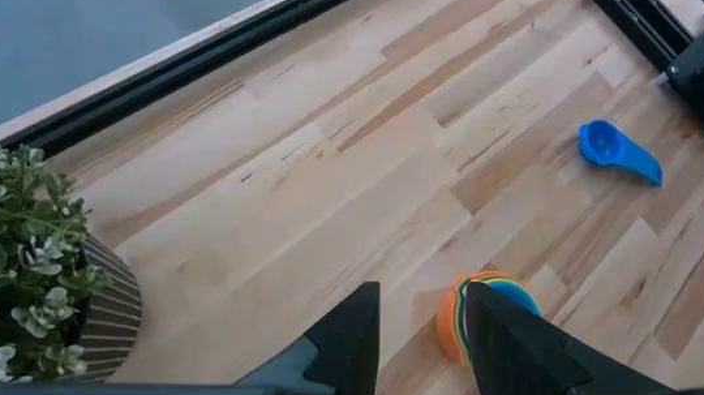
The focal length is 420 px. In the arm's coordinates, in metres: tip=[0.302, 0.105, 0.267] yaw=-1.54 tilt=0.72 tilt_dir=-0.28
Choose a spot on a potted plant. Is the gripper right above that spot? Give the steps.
Potted plant: pixel (29, 271)
Where the gripper would land: (321, 354)
Gap right in the picture ≈ -0.143 m
Gap up in the picture ≈ 0.024 m
Picture right, in the arm's axes = (cos(yaw), sin(yaw)) = (cos(-1.54), sin(-1.54)) = (0.031, -1.000)
Picture up, in the arm's axes = (-sin(yaw), cos(yaw)) = (1.000, 0.031)
Move = gap right * picture right + gap up * picture up = -0.143 * (0.031, -1.000) + 0.024 * (1.000, 0.031) = (0.020, 0.144) m
Target = tip + move = (0.302, 0.105) + (0.020, 0.144) = (0.322, 0.249) m
Length of the move = sqrt(0.020^2 + 0.144^2) = 0.145 m
Lined up (within 0.02 m)? 0.145 >= 0.02, so no
